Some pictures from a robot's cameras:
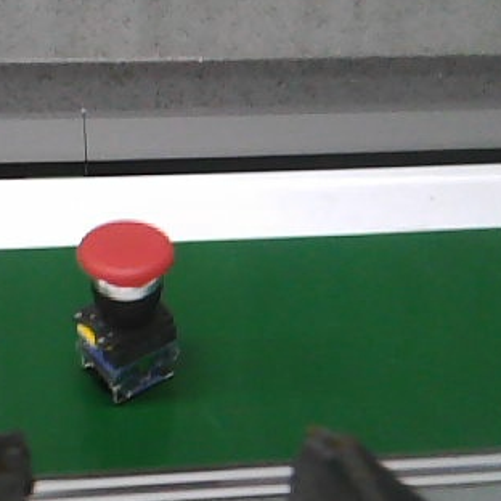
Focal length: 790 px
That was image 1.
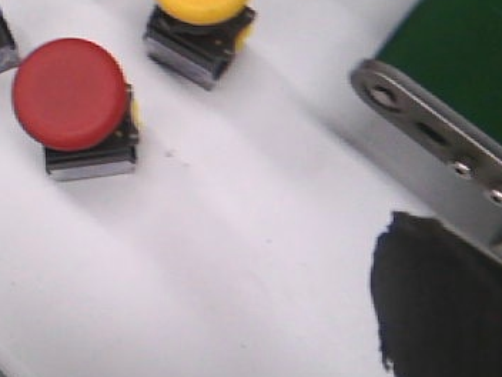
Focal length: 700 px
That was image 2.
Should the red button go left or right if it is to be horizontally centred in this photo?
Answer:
right
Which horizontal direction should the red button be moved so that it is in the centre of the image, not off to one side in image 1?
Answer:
right
